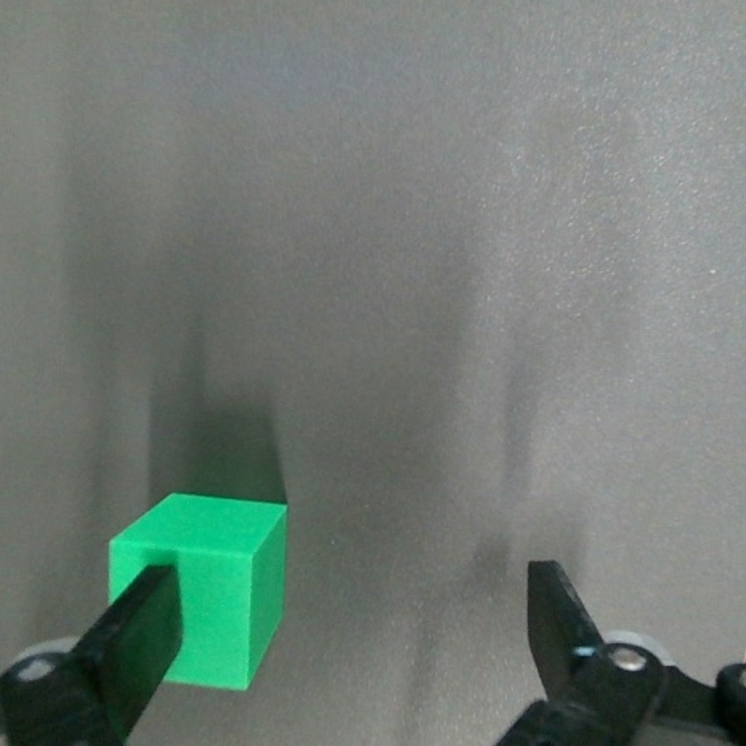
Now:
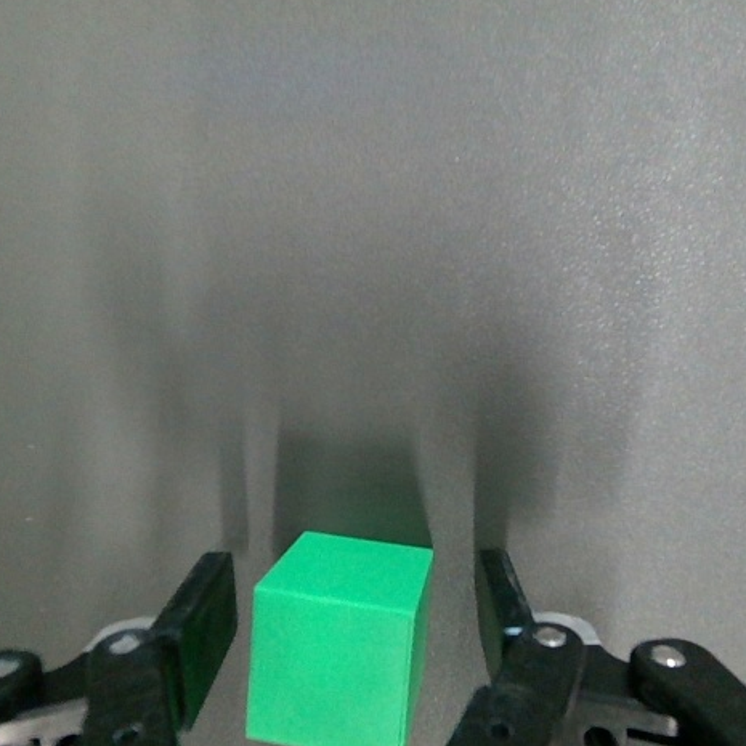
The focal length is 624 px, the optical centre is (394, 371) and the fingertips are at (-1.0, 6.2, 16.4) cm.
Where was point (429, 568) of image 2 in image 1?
[280, 519]
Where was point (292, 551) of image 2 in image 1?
[155, 509]
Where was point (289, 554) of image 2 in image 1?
[151, 511]
